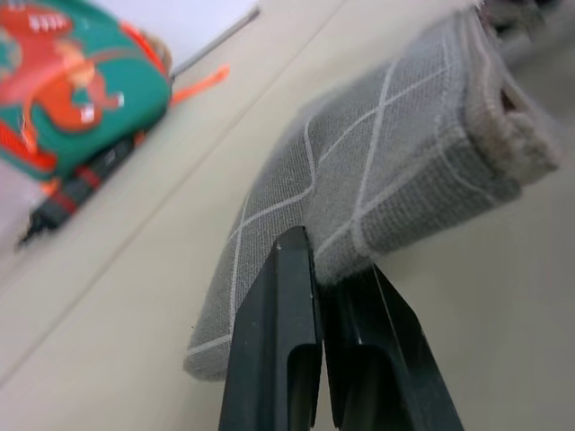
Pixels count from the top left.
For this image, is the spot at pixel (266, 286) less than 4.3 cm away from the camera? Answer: nope
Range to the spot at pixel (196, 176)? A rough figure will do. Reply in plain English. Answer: 32 cm or so.
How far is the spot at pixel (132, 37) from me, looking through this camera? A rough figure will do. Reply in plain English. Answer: Approximately 50 cm.
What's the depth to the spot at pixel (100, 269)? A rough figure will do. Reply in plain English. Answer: 29 cm, roughly.
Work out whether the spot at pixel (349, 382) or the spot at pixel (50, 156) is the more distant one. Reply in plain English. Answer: The spot at pixel (50, 156) is further.
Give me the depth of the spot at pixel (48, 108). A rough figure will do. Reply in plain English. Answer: The depth is 40 cm.
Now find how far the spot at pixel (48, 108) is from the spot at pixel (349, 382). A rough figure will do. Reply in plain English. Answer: Somewhere around 47 cm.
